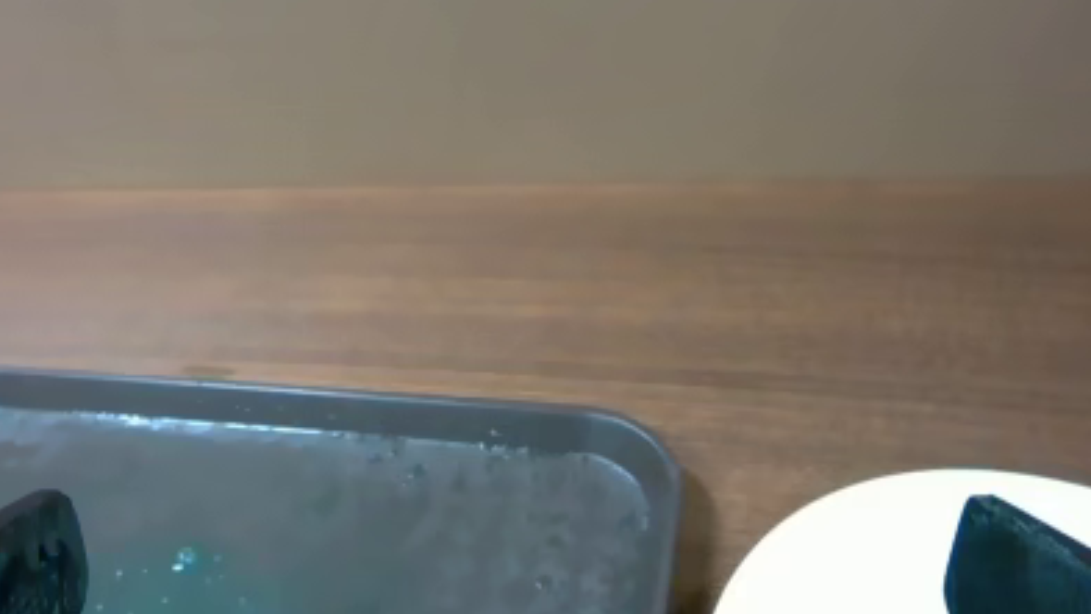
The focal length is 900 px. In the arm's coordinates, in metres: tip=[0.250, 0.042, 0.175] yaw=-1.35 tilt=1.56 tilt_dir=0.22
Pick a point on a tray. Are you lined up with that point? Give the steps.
Tray: at (367, 551)
Spot straight below the gripper: below the picture
Offset right in the picture ≈ -0.081 m
Offset up in the picture ≈ 0.186 m
Picture right, in the arm's axes = (cos(yaw), sin(yaw)) = (cos(-1.35), sin(-1.35)) = (0.219, -0.976)
Picture up, in the arm's axes = (-sin(yaw), cos(yaw)) = (0.976, 0.219)
Move = offset right × picture right + offset up × picture up = -0.081 × (0.219, -0.976) + 0.186 × (0.976, 0.219) = (0.164, 0.120) m
Goal = tip + move = (0.250, 0.042) + (0.164, 0.120) = (0.414, 0.162) m
Distance to move = √(0.164² + 0.120²) = 0.203 m
Lined up (within 0.02 m)? 0.203 ≥ 0.02, so no
